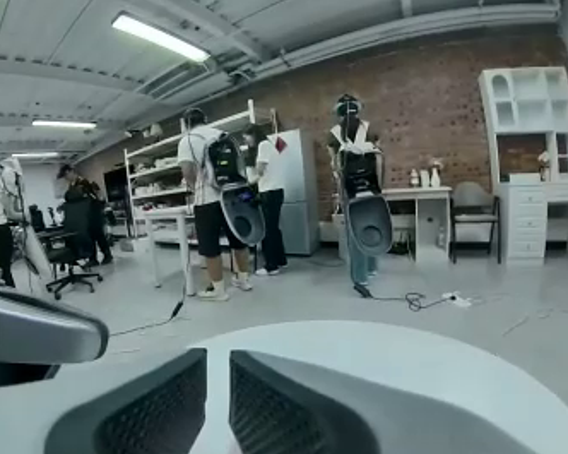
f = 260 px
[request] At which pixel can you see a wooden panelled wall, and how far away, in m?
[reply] not in the image
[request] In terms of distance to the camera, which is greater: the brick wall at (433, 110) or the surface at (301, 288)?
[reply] the brick wall at (433, 110)
